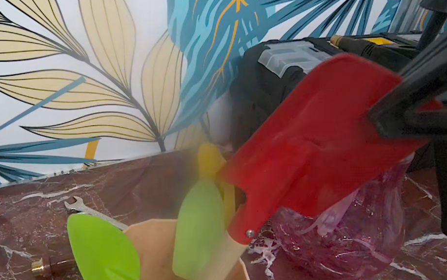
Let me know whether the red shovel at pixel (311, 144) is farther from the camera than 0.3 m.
No
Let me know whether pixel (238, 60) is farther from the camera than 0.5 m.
Yes
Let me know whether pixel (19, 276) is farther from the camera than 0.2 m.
Yes
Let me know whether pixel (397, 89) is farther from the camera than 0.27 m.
No
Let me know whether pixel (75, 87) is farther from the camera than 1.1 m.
No
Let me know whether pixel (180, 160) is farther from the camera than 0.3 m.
Yes
